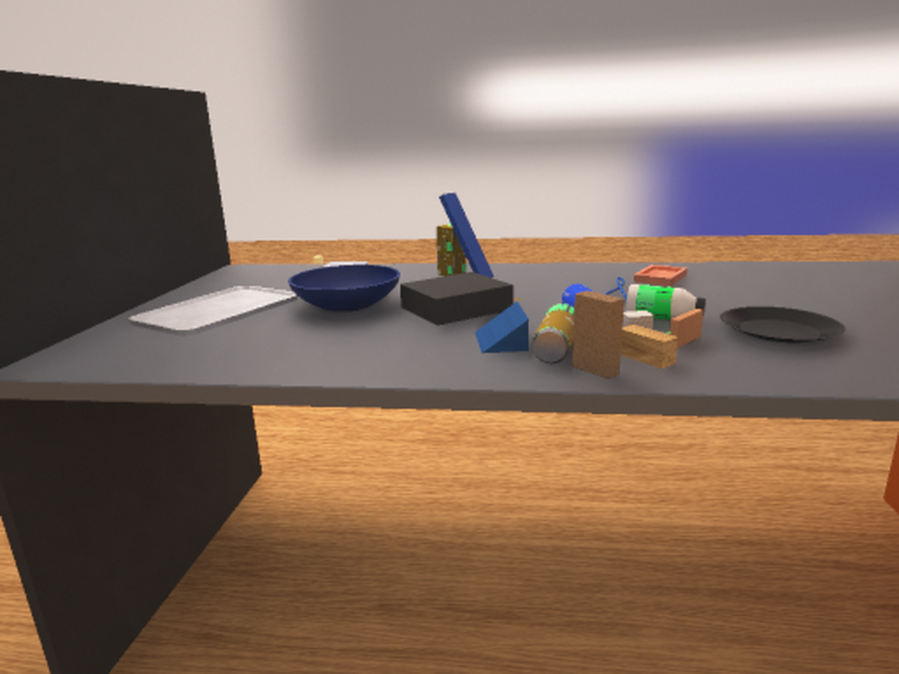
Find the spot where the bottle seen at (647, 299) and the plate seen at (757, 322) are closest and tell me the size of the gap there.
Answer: 25 millimeters
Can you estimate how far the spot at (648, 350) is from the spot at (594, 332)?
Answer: 96 millimeters
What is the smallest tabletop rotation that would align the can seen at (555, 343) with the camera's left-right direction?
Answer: 72 deg
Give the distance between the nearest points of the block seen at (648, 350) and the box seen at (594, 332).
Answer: 59 millimeters
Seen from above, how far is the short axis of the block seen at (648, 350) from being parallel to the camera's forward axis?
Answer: 55 deg
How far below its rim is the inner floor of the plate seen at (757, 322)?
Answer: 14 millimeters
